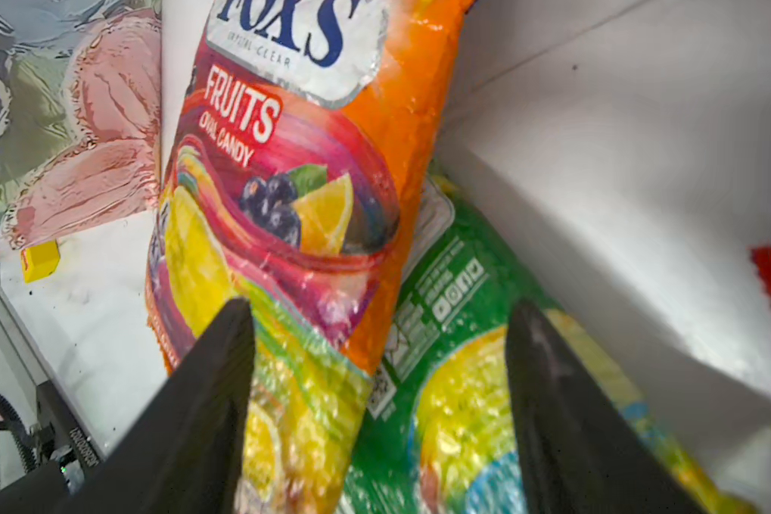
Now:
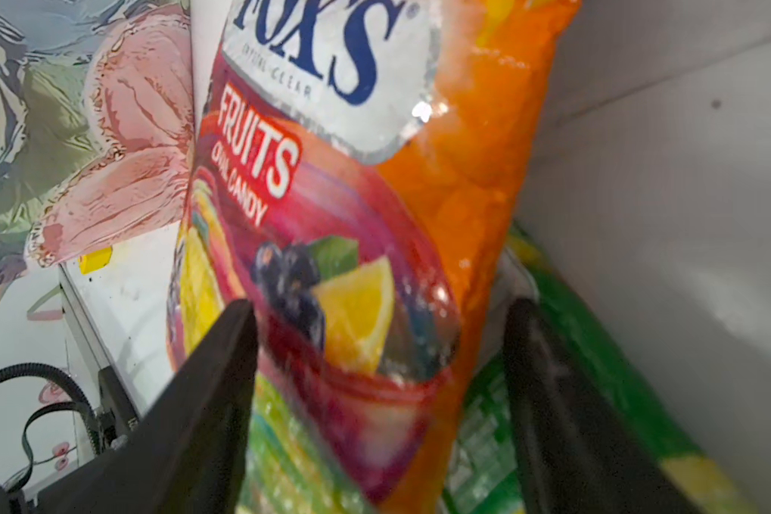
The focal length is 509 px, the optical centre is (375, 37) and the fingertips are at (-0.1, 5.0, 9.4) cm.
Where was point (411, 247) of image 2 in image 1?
[367, 162]
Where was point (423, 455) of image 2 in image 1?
[372, 307]
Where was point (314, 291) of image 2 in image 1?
[293, 205]
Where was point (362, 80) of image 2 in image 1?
[331, 49]
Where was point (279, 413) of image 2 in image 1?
[263, 303]
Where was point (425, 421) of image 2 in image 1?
[374, 282]
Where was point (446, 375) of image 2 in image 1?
[390, 248]
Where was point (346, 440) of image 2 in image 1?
[316, 308]
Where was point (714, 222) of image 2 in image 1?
[576, 151]
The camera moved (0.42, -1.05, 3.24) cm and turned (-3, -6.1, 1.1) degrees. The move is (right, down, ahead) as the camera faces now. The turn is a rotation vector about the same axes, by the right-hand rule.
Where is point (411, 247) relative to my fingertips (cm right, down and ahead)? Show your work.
In image 1: (367, 162)
Lens distortion: small
Corrected for the turn = (367, 162) rotated by (3, 6.1, -1.1) degrees = (423, 134)
Shift in y = 134 - 247 = -113 px
Pixels from centre = 134 - 37 = 97 px
Depth = (focal length * move down - pixels from centre * move ahead) / shift = (509 * (-1.05) - 97 * 3.24) / (-113) = (-534.45 - 314.28) / (-113) = -848.73 / (-113) = 7.5 cm
Right of the camera: about 0.5 cm
Down from the camera: about 2.9 cm
From the fingertips = (right, down, depth) - fingertips = (0.5, 2.9, 7.5) - (-0.1, 5.0, 9.4) = (0.6, -2.1, -1.9) cm
Would closing now pinch that exact spot? no
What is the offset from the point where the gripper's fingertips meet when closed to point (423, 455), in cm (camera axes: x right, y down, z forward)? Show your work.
In image 1: (372, 307)
Lens distortion: small
Corrected for the turn = (372, 307) rotated by (3, 6.1, -1.1) degrees = (431, 275)
Shift in y = 275 - 455 = -180 px
Pixels from centre = 275 - 37 = 238 px
Depth = (focal length * move down - pixels from centre * move ahead) / shift = (509 * (-1.05) - 238 * 3.24) / (-180) = (-534.45 - 771.12) / (-180) = -1305.57 / (-180) = 7.3 cm
Right of the camera: about 0.7 cm
Down from the camera: about 5.7 cm
From the fingertips = (right, down, depth) - fingertips = (0.7, 5.7, 7.3) - (-0.1, 5.0, 9.4) = (0.8, 0.7, -2.1) cm
Would closing now pinch that exact spot? yes
